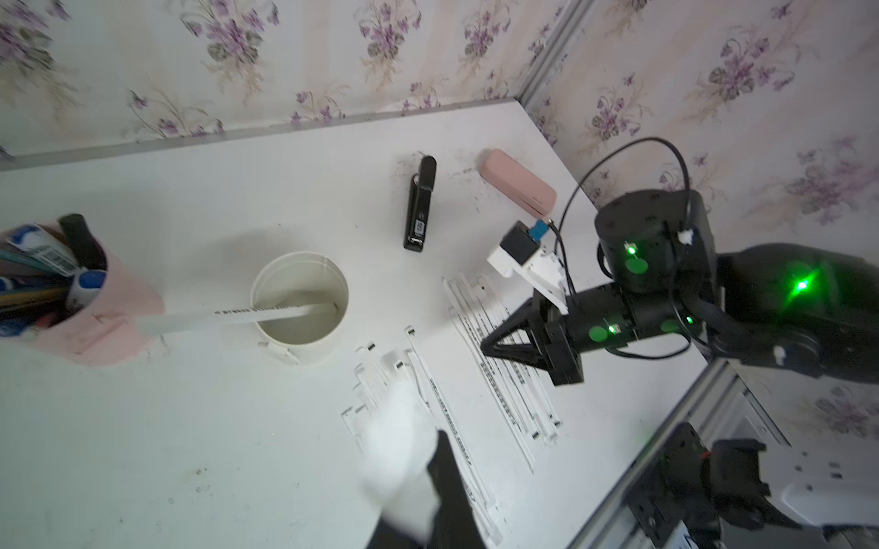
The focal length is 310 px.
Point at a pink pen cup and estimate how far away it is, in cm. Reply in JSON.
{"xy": [99, 338], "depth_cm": 27.6}
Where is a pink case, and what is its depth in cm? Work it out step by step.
Location: (526, 189)
Opposite edges: (485, 159), (552, 209)
Size in pixels = √((552 - 485)² + (209 - 159)²) = 84 px
Actual size ≈ 16.3 cm
Depth = focal length · actual size / size in pixels = 310 · 16.3 / 84 = 60.2 cm
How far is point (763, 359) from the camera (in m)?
0.218
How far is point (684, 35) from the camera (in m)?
0.560
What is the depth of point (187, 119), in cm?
46.1
